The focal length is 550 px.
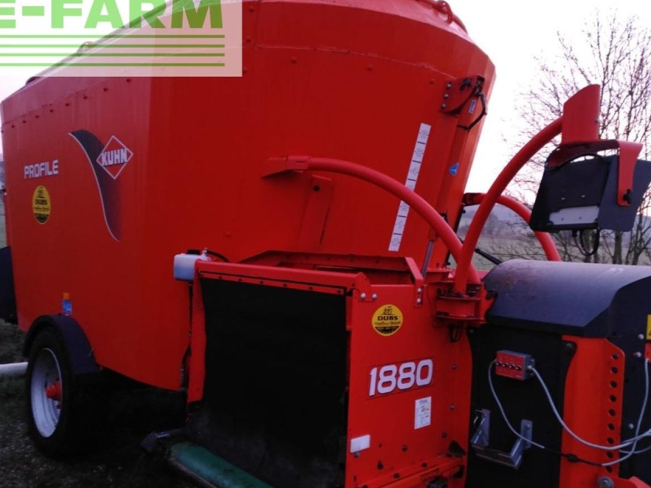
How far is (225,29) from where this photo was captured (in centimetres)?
311

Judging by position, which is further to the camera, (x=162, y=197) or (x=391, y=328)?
(x=162, y=197)

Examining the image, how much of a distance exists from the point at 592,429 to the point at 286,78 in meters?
2.23

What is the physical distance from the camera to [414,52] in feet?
10.1

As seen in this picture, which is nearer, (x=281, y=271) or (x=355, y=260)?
(x=281, y=271)

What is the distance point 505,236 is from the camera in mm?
9081

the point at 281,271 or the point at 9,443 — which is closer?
the point at 281,271

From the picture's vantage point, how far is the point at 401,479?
7.41 ft

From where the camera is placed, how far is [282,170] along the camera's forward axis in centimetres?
297

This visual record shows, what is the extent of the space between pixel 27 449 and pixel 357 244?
3.11 m

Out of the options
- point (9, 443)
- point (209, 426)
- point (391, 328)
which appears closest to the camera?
point (391, 328)

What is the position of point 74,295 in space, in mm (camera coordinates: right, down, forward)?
(-1840, 378, 4035)

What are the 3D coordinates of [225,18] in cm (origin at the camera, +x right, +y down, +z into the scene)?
(-56, -126, 310)

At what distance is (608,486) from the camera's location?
82.5 inches

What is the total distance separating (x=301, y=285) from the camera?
2.39 m

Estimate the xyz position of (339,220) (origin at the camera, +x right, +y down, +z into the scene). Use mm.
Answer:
(77, -136, 3131)

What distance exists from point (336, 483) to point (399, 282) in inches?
46.7

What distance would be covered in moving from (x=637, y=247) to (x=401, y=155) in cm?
643

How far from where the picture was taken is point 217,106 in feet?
10.0

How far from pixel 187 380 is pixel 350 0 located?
2.30m

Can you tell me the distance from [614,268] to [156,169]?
7.83ft

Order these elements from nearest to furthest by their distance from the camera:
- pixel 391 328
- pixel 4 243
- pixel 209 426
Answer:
pixel 391 328 < pixel 209 426 < pixel 4 243

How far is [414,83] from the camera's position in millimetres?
3124
